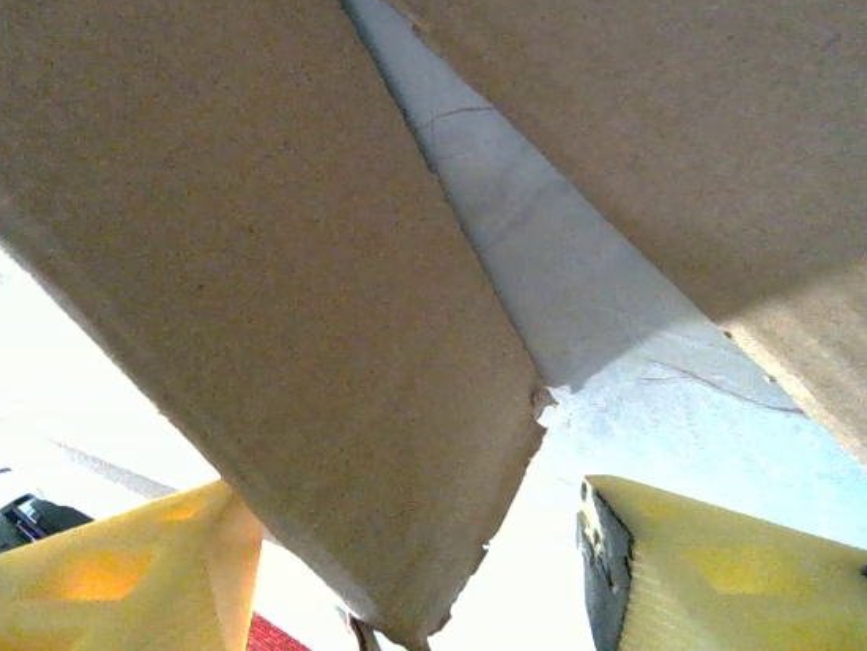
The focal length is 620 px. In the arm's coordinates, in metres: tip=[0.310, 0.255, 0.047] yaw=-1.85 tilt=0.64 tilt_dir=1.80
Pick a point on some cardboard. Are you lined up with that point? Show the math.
Cardboard: pixel (153, 100)
Where the gripper would land if lowered straight down: (417, 508)
Gap right in the image: about -0.028 m
Gap up in the image: about 0.061 m
Image right, in the arm's axes = (cos(yaw), sin(yaw)) = (cos(-1.85), sin(-1.85)) = (-0.276, -0.961)
Image up, in the arm's axes = (-sin(yaw), cos(yaw)) = (0.961, -0.276)
Move = gap right * image right + gap up * image up = -0.028 * (-0.276, -0.961) + 0.061 * (0.961, -0.276) = (0.066, 0.010) m
Goal = tip + move = (0.310, 0.255) + (0.066, 0.010) = (0.376, 0.265) m
Distance to move = sqrt(0.066^2 + 0.010^2) = 0.067 m
Lined up (within 0.02 m)? 0.067 >= 0.02, so no
